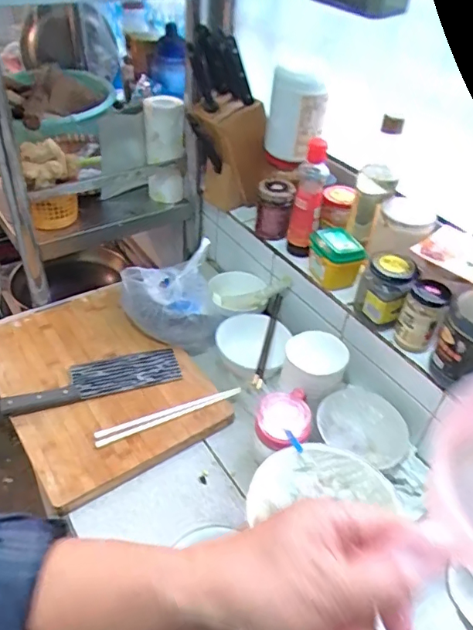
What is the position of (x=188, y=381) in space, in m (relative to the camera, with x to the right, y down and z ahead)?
(-0.081, 0.111, 0.832)

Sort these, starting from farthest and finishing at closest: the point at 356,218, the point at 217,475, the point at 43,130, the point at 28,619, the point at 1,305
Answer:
the point at 1,305
the point at 43,130
the point at 356,218
the point at 217,475
the point at 28,619

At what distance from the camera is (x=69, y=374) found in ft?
2.67

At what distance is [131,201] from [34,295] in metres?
0.29

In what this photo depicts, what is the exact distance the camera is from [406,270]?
71.4 centimetres

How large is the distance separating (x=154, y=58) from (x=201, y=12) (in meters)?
0.34

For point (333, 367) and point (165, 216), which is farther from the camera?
point (165, 216)

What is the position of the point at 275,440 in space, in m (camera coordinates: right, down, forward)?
(0.055, 0.177, 0.700)

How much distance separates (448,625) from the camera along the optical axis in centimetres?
61.3

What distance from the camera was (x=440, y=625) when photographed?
24.19 inches

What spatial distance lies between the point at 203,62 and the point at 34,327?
1.793 feet

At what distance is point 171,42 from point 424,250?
2.340 ft

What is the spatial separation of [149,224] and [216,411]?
1.421 ft

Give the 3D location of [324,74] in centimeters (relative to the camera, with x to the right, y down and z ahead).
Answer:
(15.8, -43.2, 89.0)

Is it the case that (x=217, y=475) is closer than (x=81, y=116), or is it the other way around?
(x=217, y=475)

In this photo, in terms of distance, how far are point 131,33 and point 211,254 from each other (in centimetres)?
51.8

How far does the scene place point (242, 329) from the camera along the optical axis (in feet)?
2.85

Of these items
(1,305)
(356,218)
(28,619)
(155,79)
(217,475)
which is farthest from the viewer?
(1,305)

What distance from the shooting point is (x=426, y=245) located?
2.413ft

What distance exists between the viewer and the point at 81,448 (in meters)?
0.72

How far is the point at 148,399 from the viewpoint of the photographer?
2.617ft

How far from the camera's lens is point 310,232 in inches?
33.37

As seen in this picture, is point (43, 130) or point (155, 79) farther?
point (155, 79)
